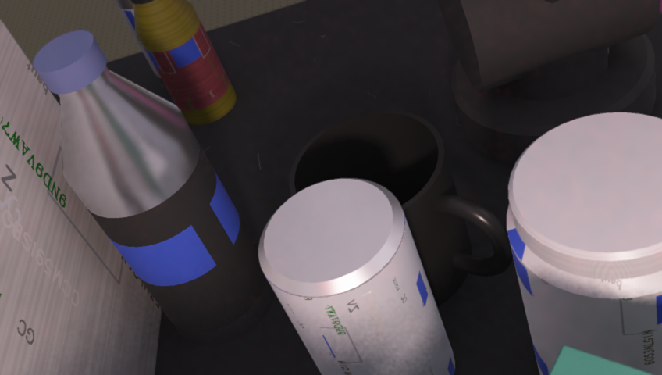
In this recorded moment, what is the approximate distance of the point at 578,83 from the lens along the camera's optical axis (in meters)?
0.49

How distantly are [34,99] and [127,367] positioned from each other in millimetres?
153

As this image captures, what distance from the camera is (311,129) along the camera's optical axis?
0.60 metres

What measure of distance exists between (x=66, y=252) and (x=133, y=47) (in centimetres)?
198.7

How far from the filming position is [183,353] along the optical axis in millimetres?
491

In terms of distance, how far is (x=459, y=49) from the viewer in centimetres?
50.8

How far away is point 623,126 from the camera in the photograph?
32.7 centimetres

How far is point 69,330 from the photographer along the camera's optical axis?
404 mm

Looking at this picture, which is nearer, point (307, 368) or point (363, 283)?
point (363, 283)

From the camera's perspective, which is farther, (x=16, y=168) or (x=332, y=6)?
(x=332, y=6)

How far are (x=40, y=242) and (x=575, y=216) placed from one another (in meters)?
0.25

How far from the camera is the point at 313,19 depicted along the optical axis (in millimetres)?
699

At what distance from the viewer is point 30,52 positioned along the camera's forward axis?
8.123ft

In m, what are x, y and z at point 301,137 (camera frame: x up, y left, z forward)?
(0.036, 0.021, 0.596)

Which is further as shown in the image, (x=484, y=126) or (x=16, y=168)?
(x=484, y=126)

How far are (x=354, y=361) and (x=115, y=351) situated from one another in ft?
0.49

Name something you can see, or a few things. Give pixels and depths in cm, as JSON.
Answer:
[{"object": "bottle", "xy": [154, 194], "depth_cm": 40.3}]

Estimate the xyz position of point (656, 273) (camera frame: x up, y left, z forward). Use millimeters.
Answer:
(-31, -116, 295)
